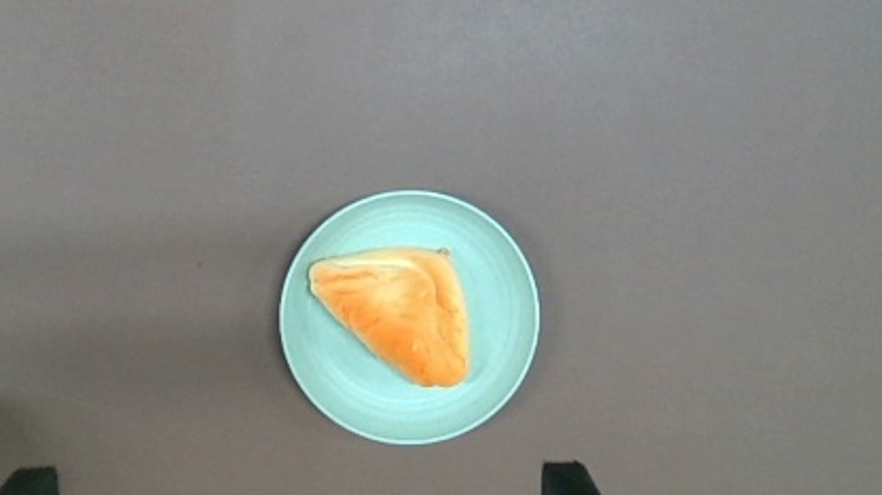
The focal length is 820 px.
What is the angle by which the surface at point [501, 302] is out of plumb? 81°.
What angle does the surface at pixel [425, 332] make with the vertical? 68°.
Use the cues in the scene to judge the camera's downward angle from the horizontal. 79°.
